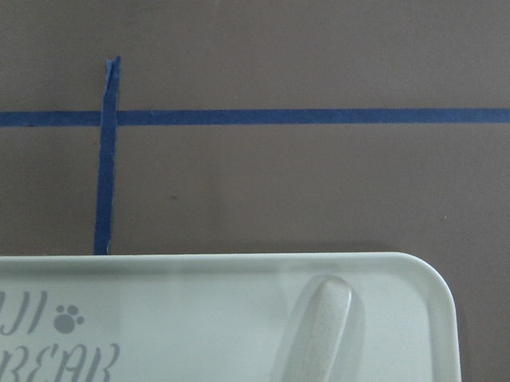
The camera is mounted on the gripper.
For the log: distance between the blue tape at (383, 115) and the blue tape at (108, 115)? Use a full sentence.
Taking depth into account, the blue tape at (383, 115) and the blue tape at (108, 115) are 173 mm apart.
